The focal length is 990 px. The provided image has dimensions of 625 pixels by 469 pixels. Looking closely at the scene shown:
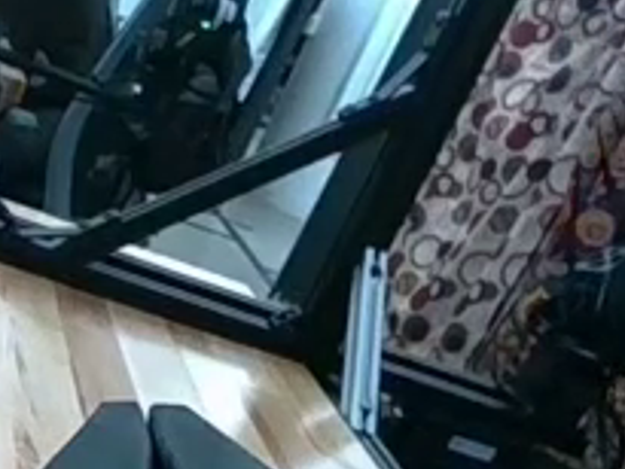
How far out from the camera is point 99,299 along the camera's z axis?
2.514 feet

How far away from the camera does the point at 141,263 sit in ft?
2.772

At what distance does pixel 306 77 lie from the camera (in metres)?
4.781

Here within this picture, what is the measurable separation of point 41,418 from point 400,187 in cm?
40.1

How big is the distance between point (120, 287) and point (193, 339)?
7.4 cm

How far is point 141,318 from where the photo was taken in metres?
0.776

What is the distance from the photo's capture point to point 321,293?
0.858 meters

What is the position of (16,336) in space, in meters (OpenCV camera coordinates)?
(-0.192, 0.067, 0.623)

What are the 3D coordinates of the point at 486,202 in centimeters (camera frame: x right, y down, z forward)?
(58.3, -10.8, 375.4)

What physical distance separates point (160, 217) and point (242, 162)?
79 millimetres

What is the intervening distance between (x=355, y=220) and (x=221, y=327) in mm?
141

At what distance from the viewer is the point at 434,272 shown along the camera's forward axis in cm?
385.5

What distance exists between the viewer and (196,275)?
34.87 inches

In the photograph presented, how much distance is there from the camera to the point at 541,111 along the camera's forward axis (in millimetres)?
3697

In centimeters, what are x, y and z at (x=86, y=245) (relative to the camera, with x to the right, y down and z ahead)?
(-18.1, 0.8, 78.3)

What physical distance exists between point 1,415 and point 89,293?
26.6 cm

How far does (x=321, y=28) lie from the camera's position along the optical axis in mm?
4709

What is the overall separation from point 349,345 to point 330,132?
0.564 feet
